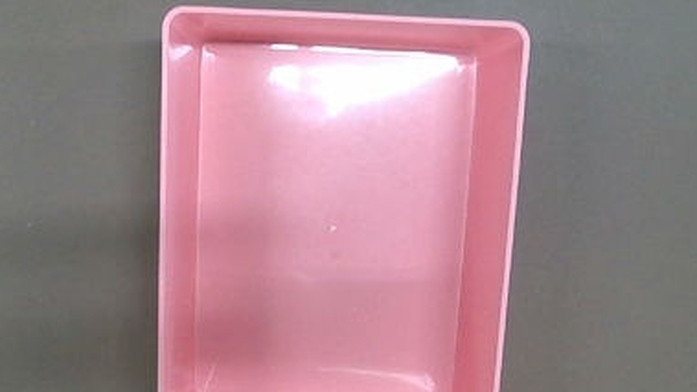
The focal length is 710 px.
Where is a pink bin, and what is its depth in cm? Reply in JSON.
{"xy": [341, 146], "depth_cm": 57.3}
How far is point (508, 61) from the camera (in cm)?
50.1
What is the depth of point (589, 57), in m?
0.558
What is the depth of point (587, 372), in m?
0.601
